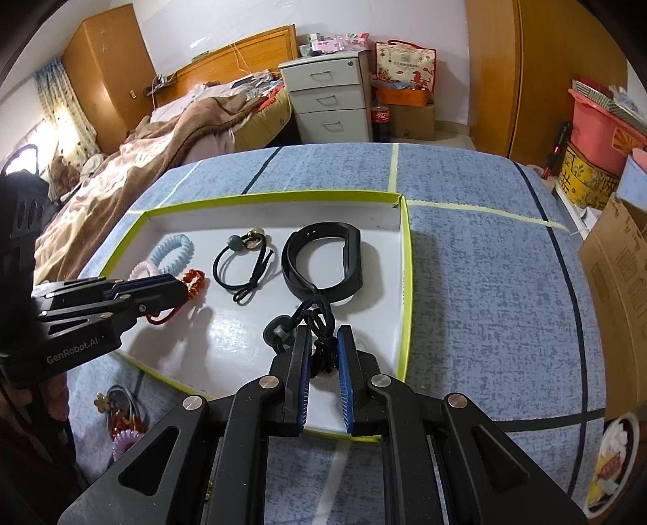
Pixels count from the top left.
0.09 m: is the spot at 432,350 farther than that from the camera?
(A) Yes
(B) No
Answer: (A) Yes
I want the depth gap: how far behind the spot at 287,306 is the spot at 446,204?
(A) 0.031 m
(B) 0.060 m
Answer: (A) 0.031 m
How far does the camera sit from the spot at 311,426?
(A) 0.051 m
(B) 0.110 m
Answer: (B) 0.110 m
Tell me how far into the scene the spot at 150,364 sits, measured from the camera.
(A) 0.146 m
(B) 0.087 m
(C) 0.246 m
(D) 0.052 m
Answer: (A) 0.146 m
